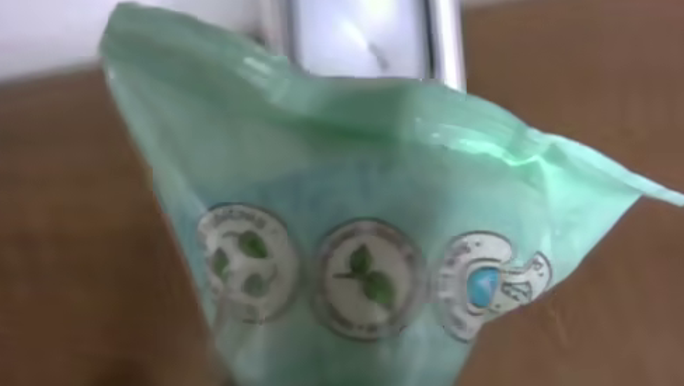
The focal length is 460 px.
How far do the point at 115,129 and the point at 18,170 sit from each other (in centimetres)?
10.4

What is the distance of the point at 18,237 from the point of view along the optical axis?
0.352m

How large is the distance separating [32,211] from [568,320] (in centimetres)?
38.6

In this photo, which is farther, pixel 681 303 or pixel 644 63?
pixel 644 63

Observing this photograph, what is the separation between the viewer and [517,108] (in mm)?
259

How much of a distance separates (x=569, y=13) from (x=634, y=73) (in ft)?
0.173

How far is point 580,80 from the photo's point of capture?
0.252m

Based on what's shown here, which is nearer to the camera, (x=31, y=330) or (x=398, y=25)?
(x=398, y=25)

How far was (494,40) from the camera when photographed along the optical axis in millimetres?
278

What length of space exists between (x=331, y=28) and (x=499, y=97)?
0.346 ft

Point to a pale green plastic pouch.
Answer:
(360, 281)

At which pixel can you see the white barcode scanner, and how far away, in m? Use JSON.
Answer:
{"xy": [360, 14], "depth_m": 0.228}

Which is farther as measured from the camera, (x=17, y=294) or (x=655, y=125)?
(x=17, y=294)

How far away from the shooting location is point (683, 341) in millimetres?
198

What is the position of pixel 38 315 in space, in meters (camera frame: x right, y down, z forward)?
(-0.220, 0.088, 0.319)

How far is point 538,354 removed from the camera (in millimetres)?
213

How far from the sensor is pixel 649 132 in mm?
232

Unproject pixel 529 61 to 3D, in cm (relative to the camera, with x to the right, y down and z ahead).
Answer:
(10.8, -7.6, 26.6)

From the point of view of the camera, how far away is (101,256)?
319 mm
